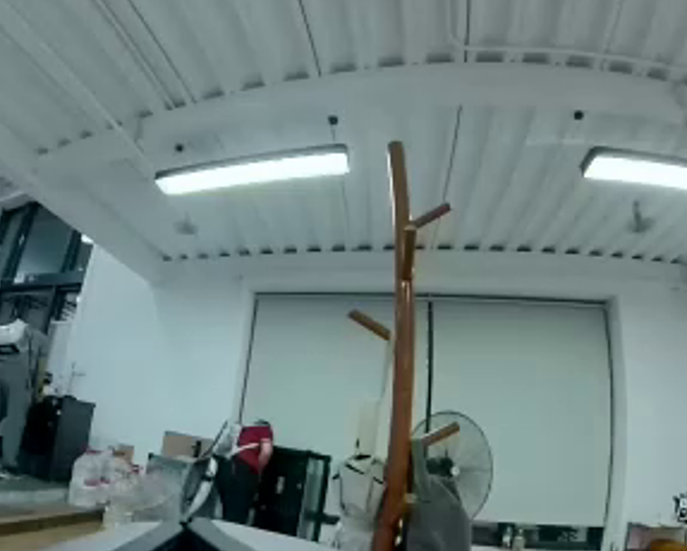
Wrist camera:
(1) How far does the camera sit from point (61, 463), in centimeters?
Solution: Approx. 223.4 centimeters
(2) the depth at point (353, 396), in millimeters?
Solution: Approx. 3270 millimeters
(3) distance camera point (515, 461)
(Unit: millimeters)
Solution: Approx. 2958 millimeters
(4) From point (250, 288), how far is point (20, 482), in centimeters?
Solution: Approx. 286.2 centimeters
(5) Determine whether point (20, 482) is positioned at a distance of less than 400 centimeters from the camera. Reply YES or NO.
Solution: YES
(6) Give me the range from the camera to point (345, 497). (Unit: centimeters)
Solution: Approx. 50.8 centimeters
